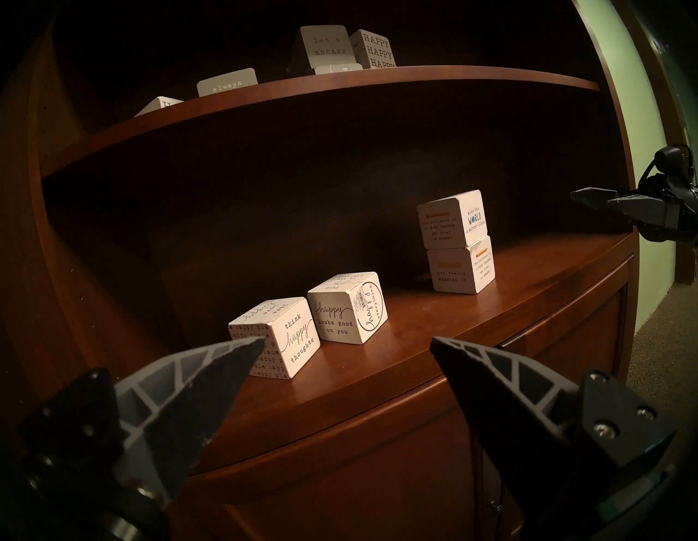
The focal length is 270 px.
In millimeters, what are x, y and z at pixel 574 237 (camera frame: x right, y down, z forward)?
(486, -68, 503)

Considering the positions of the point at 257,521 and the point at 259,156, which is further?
the point at 259,156

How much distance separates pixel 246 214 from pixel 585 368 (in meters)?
0.688

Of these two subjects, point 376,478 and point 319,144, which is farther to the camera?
point 319,144

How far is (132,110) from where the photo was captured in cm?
39.6

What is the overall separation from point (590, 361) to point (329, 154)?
633 mm

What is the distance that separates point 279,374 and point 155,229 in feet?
1.186

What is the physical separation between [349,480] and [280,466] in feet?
0.311

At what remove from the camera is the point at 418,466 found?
319 millimetres

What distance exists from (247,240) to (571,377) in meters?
0.630

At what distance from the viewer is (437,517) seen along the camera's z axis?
35.3 cm

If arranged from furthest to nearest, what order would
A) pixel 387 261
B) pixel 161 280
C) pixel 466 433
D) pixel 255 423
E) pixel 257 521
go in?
pixel 387 261 > pixel 161 280 > pixel 466 433 > pixel 257 521 > pixel 255 423

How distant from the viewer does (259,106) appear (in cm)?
23.3

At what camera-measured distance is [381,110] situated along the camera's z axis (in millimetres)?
333

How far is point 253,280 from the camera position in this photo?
513mm

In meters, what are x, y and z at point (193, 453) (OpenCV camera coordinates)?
(-0.045, 0.054, 0.067)

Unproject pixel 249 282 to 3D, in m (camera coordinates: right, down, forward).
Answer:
(-0.191, 0.027, 0.512)

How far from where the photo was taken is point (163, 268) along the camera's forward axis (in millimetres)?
463

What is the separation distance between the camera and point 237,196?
0.483 meters

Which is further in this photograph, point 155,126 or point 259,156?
point 259,156

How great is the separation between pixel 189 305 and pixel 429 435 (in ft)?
1.518

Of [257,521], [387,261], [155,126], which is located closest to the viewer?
[155,126]

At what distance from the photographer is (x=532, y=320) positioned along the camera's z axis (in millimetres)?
333
